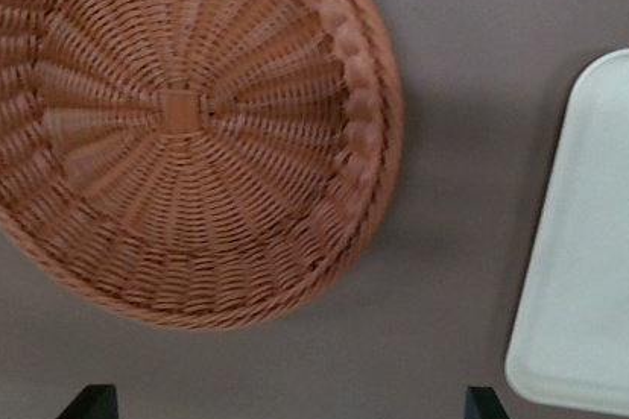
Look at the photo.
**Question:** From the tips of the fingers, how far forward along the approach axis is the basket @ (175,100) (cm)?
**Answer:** I'd say 25.2 centimetres.

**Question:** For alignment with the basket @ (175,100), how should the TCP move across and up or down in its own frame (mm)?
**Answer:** Move 97 millimetres left and 84 millimetres up.

